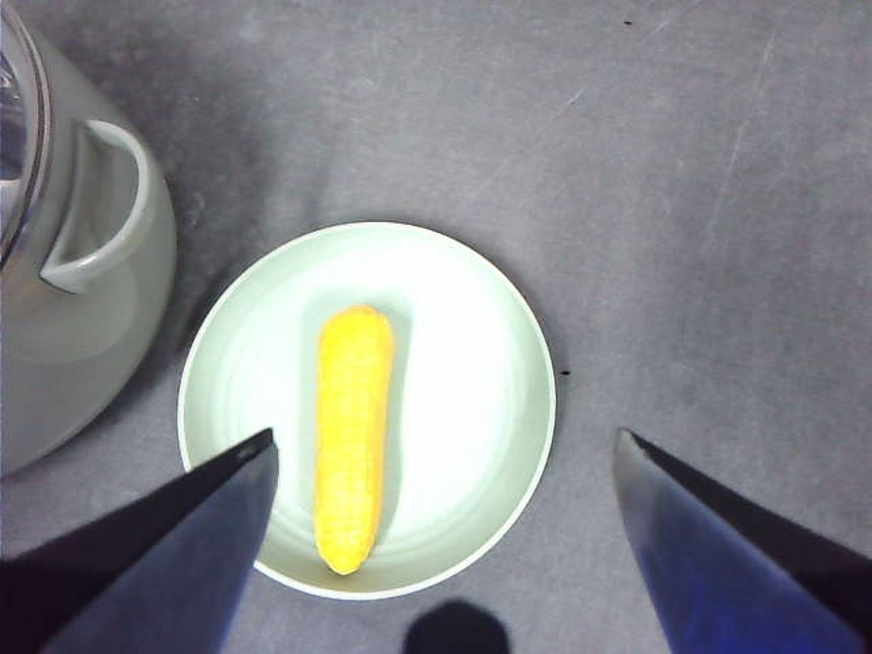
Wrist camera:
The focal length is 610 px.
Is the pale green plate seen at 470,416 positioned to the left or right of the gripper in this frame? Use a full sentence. In the photo, the pale green plate seen at 470,416 is found to the right of the gripper.
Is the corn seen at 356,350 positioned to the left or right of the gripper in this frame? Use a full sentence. In the photo, the corn seen at 356,350 is found to the left of the gripper.
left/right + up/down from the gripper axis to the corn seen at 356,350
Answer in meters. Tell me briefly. Move the gripper 0.046 m left and 0.055 m down.
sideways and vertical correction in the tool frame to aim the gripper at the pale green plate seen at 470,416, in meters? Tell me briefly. Go 0.014 m right and 0.100 m down.
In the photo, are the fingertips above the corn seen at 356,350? No.
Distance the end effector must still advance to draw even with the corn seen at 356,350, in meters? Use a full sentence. Along the tool axis, the corn seen at 356,350 sits beyond the tool tip by 0.176 m.
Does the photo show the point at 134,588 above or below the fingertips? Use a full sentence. The point at 134,588 appears below the fingertips in the photo.
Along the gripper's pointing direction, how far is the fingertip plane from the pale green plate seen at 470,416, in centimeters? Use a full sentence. For the fingertips to be even with the pale green plate seen at 470,416, the arm must advance 18.7 cm.
